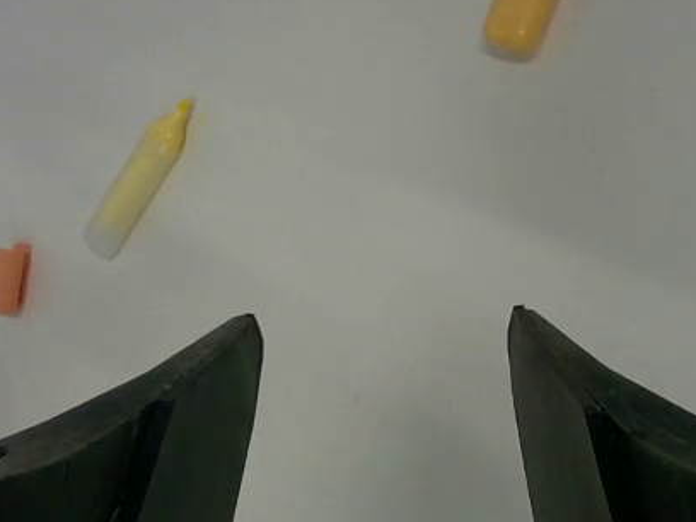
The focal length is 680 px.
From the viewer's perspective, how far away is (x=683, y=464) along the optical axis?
2.57 inches

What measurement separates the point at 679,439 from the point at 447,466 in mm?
213

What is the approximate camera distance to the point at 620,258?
0.24 metres

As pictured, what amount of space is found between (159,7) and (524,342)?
13.18 inches

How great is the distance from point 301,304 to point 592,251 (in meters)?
0.14

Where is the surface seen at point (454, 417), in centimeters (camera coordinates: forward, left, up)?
(27.9, -4.5, -6.5)

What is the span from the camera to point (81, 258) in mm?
415

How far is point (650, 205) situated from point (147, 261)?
0.27 meters

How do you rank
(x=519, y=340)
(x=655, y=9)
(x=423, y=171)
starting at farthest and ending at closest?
(x=423, y=171) → (x=655, y=9) → (x=519, y=340)

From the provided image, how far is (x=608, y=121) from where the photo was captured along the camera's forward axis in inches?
9.80

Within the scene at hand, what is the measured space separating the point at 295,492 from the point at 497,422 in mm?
108

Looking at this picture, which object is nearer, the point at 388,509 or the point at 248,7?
the point at 388,509

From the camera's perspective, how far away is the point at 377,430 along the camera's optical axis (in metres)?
0.30

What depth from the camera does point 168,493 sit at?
0.10 meters

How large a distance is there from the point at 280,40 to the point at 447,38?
0.09 metres

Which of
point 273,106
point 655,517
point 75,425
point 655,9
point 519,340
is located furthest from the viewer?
point 273,106

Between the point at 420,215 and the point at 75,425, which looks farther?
the point at 420,215

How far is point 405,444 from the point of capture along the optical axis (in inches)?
11.48

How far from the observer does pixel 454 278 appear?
282 millimetres

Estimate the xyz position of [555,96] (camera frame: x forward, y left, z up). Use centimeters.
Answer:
(26.1, -8.3, 6.6)

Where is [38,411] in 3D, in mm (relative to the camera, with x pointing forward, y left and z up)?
(429, 188, -92)

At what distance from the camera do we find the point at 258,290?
1.115 feet
